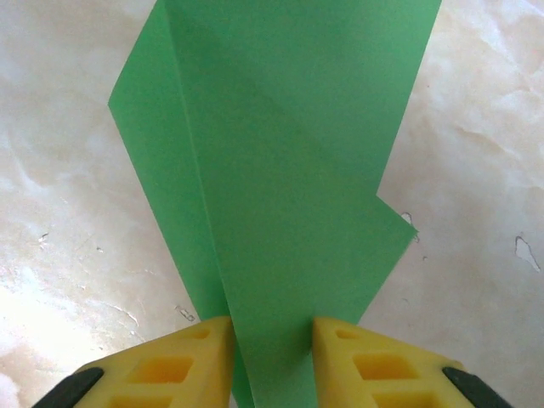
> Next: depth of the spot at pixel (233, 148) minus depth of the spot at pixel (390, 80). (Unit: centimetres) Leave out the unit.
-2.9
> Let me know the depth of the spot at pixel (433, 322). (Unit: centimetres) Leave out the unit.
12.4
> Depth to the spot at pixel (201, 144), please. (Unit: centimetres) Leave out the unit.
9.2
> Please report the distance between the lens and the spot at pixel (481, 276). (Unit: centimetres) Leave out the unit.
12.9
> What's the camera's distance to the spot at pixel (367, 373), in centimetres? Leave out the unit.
7.2
